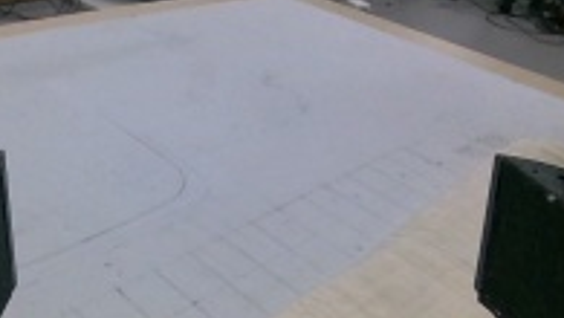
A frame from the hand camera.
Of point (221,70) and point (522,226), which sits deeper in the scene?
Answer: Point (221,70)
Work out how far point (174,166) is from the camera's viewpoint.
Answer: ~330 mm
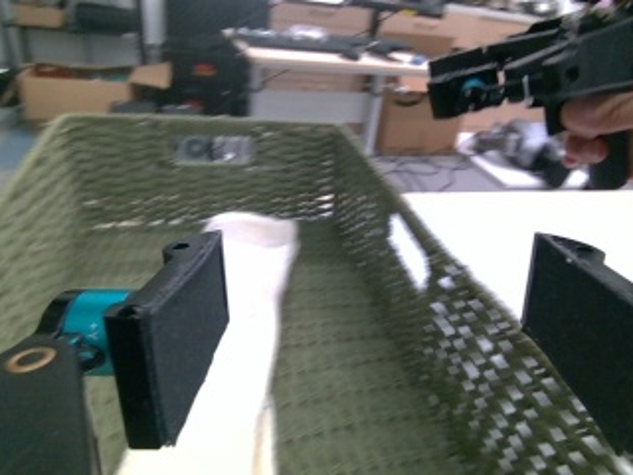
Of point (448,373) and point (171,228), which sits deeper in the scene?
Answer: Point (171,228)
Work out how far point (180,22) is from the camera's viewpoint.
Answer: ~2767 mm
